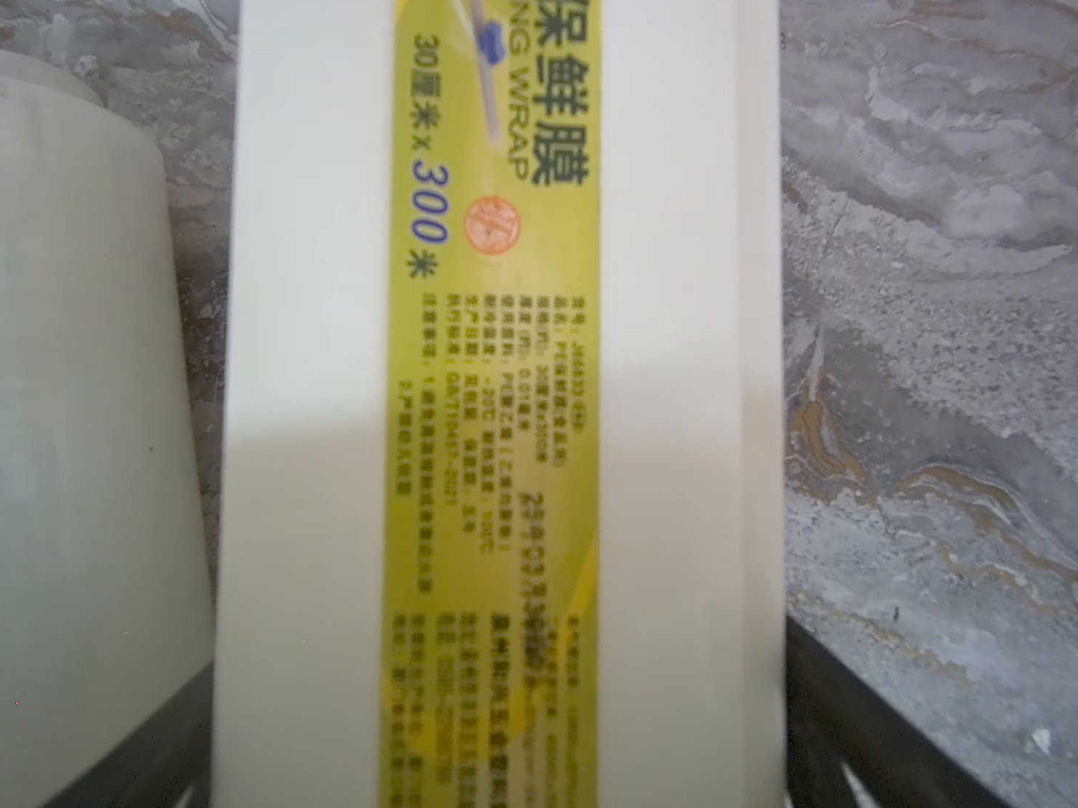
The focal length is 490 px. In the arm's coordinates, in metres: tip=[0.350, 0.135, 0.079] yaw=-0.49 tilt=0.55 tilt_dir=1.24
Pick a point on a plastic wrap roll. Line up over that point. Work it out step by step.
Plastic wrap roll: at (35, 620)
Spot straight below the gripper: (528, 643)
Gap right in the picture ~ -0.121 m
Gap up in the picture ~ -0.007 m (measured in the arm's xy plane; from this camera angle, the point appears above the landing spot)
Picture right, in the arm's axes = (cos(yaw), sin(yaw)) = (cos(-0.49), sin(-0.49)) = (0.882, -0.471)
Picture up, in the arm's axes = (-sin(yaw), cos(yaw)) = (0.471, 0.882)
Move = gap right * picture right + gap up * picture up = -0.121 * (0.882, -0.471) + (-0.007) * (0.471, 0.882) = (-0.110, 0.051) m
Target = tip + move = (0.350, 0.135) + (-0.110, 0.051) = (0.240, 0.186) m
Distance to move = sqrt((-0.110)**2 + 0.051**2) = 0.121 m
Lined up before the move (within 0.02 m)? 0.121 >= 0.02, so no
